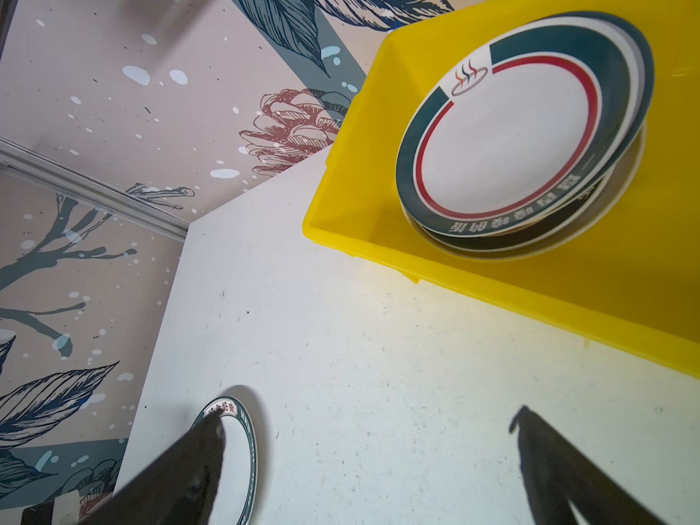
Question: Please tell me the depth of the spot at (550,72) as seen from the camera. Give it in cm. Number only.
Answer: 22

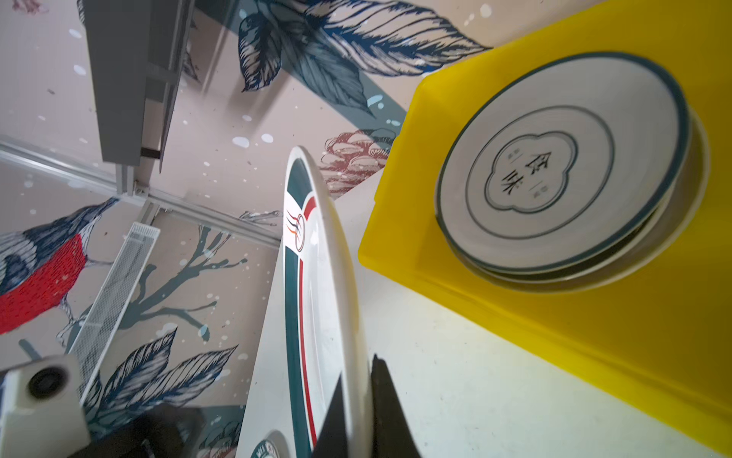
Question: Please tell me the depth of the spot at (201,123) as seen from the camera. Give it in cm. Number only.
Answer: 50

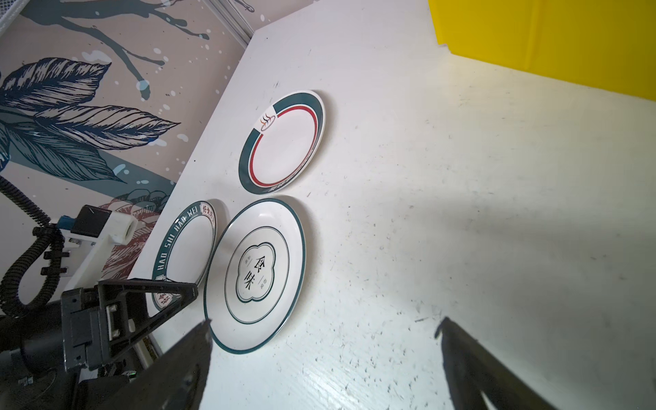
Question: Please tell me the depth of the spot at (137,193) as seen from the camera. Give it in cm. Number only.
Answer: 57

